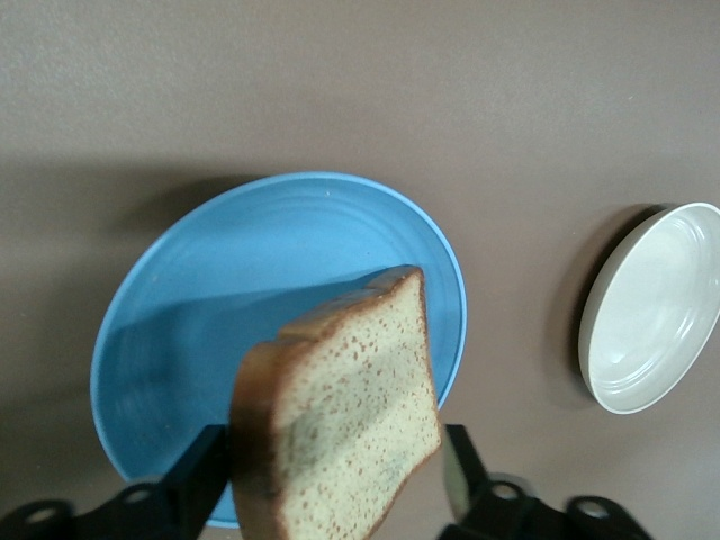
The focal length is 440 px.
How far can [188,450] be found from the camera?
13.3 cm

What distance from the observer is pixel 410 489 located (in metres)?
0.331

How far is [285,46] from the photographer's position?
0.200 metres

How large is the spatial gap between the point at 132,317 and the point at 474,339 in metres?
0.223

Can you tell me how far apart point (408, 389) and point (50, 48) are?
0.201m

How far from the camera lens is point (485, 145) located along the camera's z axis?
26.9 cm

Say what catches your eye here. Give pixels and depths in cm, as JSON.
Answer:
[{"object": "blue plate", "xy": [192, 304], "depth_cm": 20.6}]

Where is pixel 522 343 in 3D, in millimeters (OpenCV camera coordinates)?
(125, 54, 342)

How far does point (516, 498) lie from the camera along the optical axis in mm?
106

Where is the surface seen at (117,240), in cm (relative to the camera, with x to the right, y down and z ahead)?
(-10.9, -1.5, 19.1)

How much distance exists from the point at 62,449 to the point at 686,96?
1.586 feet

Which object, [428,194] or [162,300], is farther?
[428,194]

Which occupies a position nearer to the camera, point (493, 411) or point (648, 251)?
point (493, 411)

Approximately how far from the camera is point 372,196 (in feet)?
0.734

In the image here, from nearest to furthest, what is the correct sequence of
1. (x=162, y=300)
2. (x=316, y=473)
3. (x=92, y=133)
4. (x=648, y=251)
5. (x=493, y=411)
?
(x=316, y=473) → (x=92, y=133) → (x=162, y=300) → (x=493, y=411) → (x=648, y=251)

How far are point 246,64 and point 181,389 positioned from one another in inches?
6.19

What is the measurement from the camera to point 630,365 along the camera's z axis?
42.0 centimetres

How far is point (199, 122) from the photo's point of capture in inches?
7.57
